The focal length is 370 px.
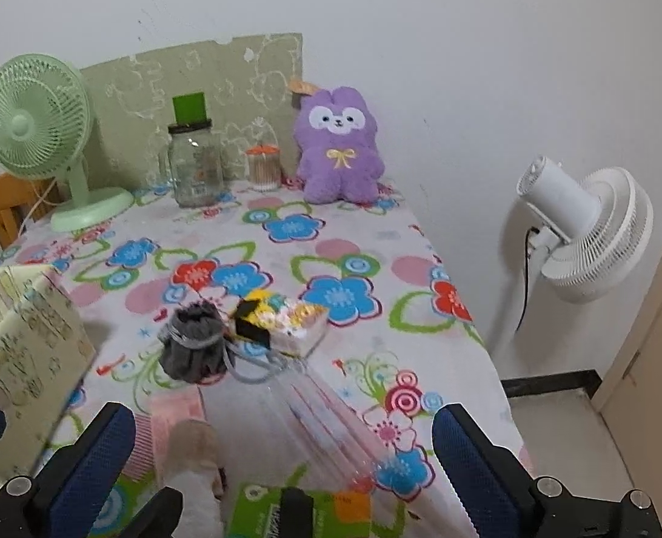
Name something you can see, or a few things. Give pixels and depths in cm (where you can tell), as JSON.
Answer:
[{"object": "clear plastic sleeve", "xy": [328, 415]}, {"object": "white floor fan", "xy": [583, 227], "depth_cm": 56.9}, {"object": "green tissue pack", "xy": [301, 530], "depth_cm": 15.0}]

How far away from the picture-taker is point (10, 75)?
34.7 cm

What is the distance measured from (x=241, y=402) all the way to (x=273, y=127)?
550 mm

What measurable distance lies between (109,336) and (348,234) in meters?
0.313

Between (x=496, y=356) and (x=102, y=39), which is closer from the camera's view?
(x=102, y=39)

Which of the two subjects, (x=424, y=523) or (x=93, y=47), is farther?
(x=93, y=47)

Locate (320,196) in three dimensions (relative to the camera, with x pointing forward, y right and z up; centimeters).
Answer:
(57.4, -1.5, 11.3)

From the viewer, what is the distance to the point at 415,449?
220 millimetres

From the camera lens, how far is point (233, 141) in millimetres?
669

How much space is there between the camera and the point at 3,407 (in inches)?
6.07

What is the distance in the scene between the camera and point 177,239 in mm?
477

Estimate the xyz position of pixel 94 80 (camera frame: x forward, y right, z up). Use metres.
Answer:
(0.565, -0.449, 0.392)

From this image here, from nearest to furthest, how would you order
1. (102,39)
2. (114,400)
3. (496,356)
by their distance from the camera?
(114,400), (102,39), (496,356)

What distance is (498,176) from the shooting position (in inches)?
28.69

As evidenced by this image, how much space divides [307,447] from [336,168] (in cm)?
43.4

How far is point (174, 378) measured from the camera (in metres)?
0.263

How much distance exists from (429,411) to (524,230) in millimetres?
699

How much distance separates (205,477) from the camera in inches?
6.89
